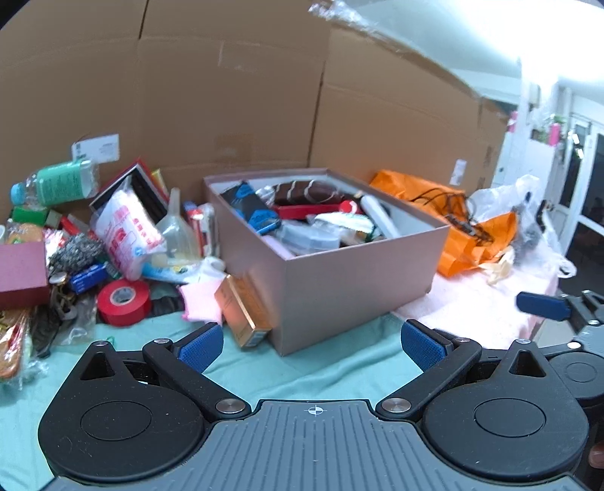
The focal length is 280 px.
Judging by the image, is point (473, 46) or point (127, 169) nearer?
point (127, 169)

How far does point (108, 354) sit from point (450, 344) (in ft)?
0.410

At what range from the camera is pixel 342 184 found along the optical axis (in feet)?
1.783

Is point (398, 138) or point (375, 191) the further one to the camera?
point (398, 138)

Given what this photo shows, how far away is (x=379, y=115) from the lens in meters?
0.579

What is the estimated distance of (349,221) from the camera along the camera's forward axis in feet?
1.136

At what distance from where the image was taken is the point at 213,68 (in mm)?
352

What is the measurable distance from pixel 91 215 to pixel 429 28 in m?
2.543

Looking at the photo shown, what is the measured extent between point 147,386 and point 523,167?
1923mm

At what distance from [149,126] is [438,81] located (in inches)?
28.44

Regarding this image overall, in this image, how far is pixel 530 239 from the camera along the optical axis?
55.0cm

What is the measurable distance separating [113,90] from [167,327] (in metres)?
0.348

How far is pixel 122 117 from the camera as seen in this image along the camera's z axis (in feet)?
1.023

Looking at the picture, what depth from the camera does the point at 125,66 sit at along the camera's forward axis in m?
0.271

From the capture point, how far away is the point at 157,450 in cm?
4.1

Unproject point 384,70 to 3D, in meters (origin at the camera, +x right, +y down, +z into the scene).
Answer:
(0.161, -0.421, 0.523)

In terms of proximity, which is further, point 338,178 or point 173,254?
point 338,178

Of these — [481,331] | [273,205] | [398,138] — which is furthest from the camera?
[398,138]

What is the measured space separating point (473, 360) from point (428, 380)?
0.022 metres

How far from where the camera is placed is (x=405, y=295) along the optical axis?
0.377m

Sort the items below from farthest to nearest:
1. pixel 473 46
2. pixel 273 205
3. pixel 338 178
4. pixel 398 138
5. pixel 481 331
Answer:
1. pixel 473 46
2. pixel 398 138
3. pixel 338 178
4. pixel 273 205
5. pixel 481 331

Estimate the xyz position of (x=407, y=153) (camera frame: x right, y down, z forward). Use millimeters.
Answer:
(250, -273, 682)

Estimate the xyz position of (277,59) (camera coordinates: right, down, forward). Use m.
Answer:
(-0.061, -0.342, 0.400)
